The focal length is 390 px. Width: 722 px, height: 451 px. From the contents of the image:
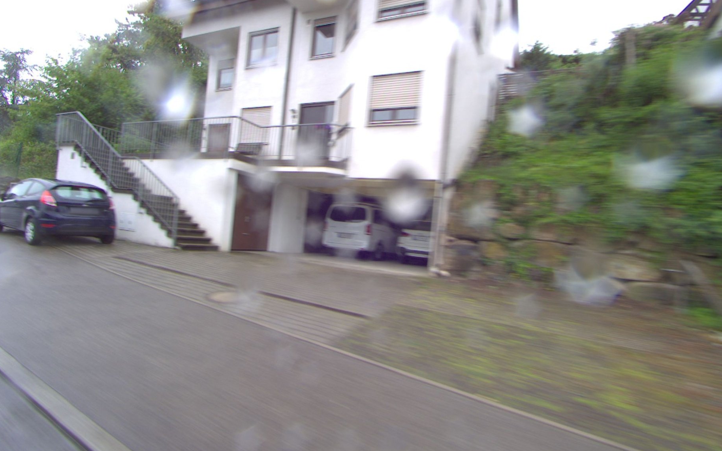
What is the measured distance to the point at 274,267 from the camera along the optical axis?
9278 millimetres

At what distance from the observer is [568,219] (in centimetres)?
856

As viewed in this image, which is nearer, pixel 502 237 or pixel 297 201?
pixel 502 237

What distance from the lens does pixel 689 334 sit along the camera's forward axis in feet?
19.7

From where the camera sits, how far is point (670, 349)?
527cm

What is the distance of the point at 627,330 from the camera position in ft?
19.9

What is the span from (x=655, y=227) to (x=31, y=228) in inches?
512

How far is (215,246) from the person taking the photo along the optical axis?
10530 mm

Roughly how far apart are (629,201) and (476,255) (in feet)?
10.6

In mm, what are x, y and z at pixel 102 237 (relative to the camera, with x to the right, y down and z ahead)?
(-6433, 295, 9693)

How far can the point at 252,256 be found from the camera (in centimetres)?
1062

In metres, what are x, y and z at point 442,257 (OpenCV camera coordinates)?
(1.97, 0.74, 9.41)

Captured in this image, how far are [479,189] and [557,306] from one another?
334 cm

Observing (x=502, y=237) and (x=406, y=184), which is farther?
(x=406, y=184)

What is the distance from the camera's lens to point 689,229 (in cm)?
746

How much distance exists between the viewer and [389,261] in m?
15.1

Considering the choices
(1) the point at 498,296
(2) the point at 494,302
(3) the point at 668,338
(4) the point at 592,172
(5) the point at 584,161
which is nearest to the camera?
(3) the point at 668,338

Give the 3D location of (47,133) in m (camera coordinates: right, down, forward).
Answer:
(-12.19, -3.46, 15.23)

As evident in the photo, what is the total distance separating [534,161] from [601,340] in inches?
240

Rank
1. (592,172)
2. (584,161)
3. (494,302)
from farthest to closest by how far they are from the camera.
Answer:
(584,161) > (592,172) > (494,302)

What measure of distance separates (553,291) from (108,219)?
10.3 meters

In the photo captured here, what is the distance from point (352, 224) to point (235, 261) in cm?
481
